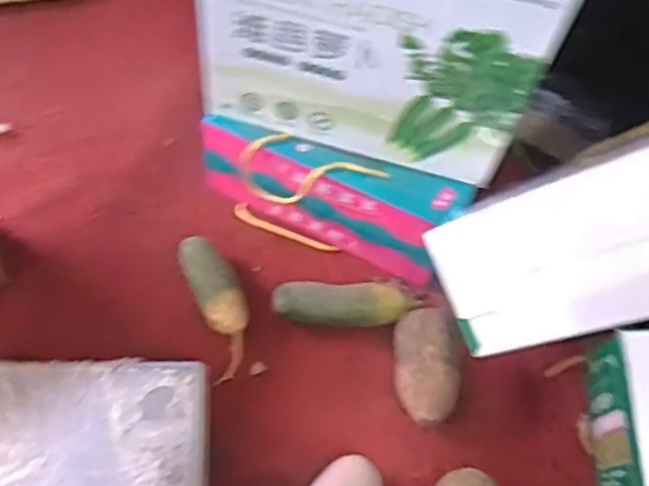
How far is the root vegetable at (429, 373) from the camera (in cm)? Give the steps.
Edge pixels: (428, 306), (431, 425)
True size ≈ 14.1 cm
Apparent size = √((431 - 428)² + (425 - 306)²) = 119 px
Focal length ≈ 690 px
Depth = focal length × true size / apparent size = 690 × 14.1 / 119 = 81.8 cm
